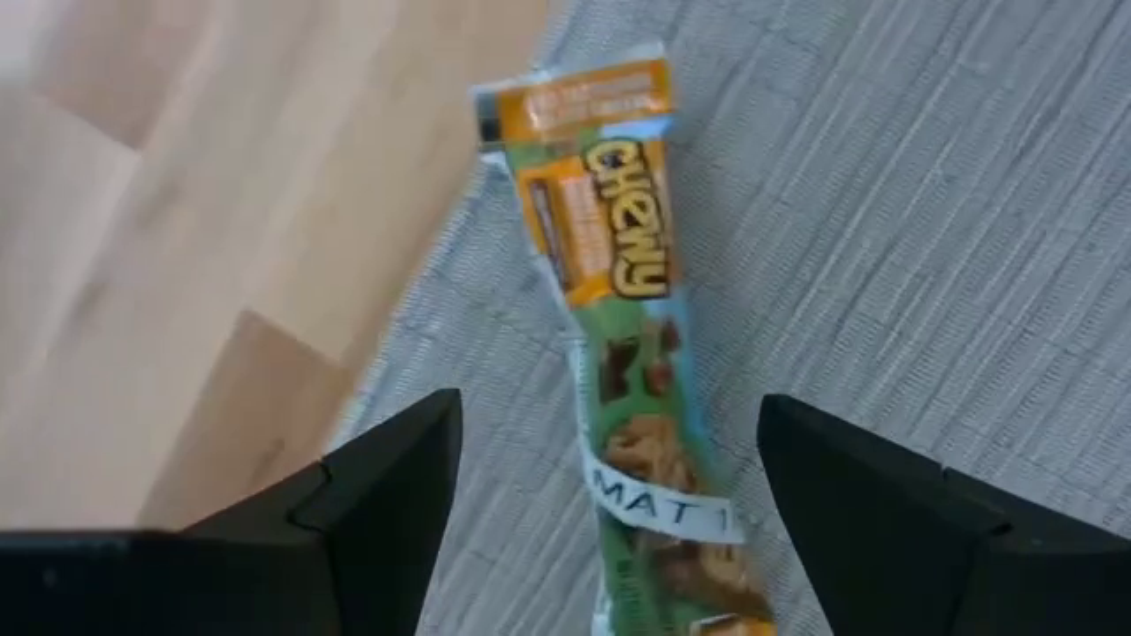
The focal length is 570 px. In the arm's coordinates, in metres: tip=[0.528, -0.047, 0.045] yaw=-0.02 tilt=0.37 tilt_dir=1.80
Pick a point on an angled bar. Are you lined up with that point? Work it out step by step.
Angled bar: at (619, 336)
Spot straight below the gripper: (623, 412)
Offset right in the picture ≈ 0.000 m
Offset up in the picture ≈ 0.016 m
Picture right, in the arm's axes = (cos(yaw), sin(yaw)) = (cos(-0.02), sin(-0.02)) = (1.000, -0.020)
Picture up, in the arm's axes = (-sin(yaw), cos(yaw)) = (0.020, 1.000)
Move = offset right · picture right + offset up · picture up = 0.000 · (1.000, -0.020) + 0.016 · (0.020, 1.000) = (0.000, 0.016) m
Goal = tip + move = (0.528, -0.047) + (0.000, 0.016) = (0.528, -0.031) m
Length of the move = √(0.000² + 0.016²) = 0.016 m
Lined up (within 0.02 m)? 0.016 < 0.02, so yes
